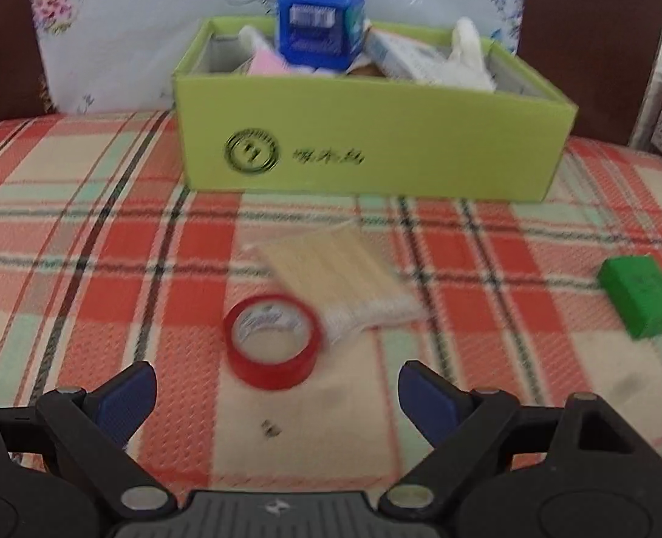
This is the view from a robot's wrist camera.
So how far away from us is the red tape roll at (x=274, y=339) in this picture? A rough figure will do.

Approximately 210 millimetres.

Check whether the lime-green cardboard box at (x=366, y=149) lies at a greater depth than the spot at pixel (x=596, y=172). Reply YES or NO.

NO.

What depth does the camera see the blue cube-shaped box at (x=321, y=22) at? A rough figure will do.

The depth is 277 millimetres.

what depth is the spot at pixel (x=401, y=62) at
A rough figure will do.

Estimated at 300 millimetres.

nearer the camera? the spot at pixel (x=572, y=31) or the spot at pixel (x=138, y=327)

The spot at pixel (x=138, y=327) is the nearer one.

